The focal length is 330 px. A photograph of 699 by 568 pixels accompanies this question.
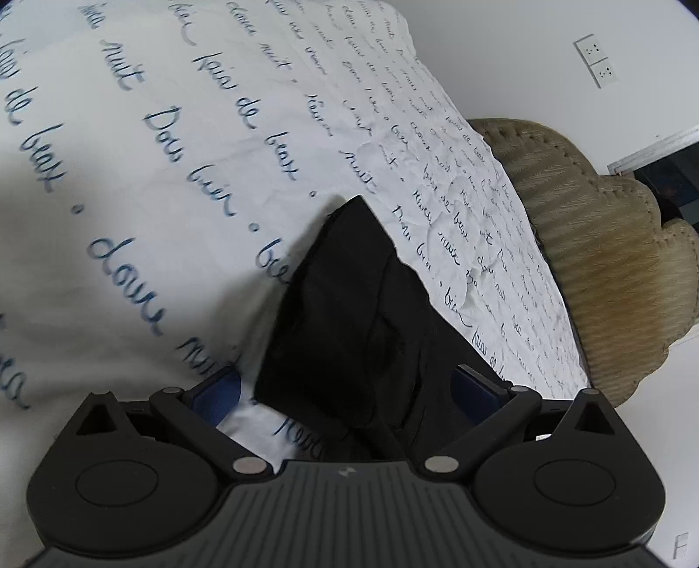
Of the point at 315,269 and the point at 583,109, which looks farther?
the point at 583,109

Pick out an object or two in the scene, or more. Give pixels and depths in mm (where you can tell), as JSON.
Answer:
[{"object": "white bed sheet", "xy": [131, 175], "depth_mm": 124}, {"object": "socket", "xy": [594, 57]}]

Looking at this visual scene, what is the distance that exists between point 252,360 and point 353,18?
1.631 ft

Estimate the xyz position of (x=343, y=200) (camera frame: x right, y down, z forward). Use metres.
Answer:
(-0.002, -0.066, 0.234)

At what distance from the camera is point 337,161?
241mm

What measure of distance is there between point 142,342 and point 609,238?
138.9cm

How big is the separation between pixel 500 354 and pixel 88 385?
1.319ft

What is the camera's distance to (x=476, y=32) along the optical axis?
2.304 feet

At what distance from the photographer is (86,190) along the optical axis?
0.346 ft

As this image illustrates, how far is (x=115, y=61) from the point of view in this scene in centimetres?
11.5

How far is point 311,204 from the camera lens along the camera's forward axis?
208 millimetres

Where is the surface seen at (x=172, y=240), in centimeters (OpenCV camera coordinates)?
(-7.9, -2.3, 13.4)

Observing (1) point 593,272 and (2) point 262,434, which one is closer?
(2) point 262,434

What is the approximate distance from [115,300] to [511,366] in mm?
430

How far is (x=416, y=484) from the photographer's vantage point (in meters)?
0.05

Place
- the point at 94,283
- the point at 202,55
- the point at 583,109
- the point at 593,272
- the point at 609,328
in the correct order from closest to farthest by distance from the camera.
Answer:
the point at 94,283, the point at 202,55, the point at 583,109, the point at 593,272, the point at 609,328

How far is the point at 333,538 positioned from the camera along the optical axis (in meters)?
0.04

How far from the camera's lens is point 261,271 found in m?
0.17
